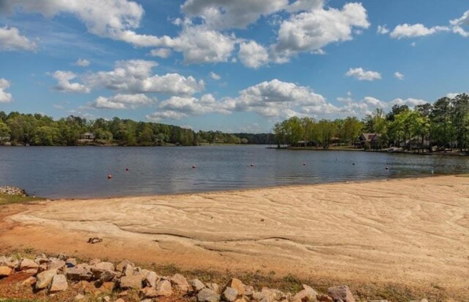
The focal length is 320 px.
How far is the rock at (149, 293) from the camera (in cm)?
704.3
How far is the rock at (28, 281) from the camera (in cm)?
763.7
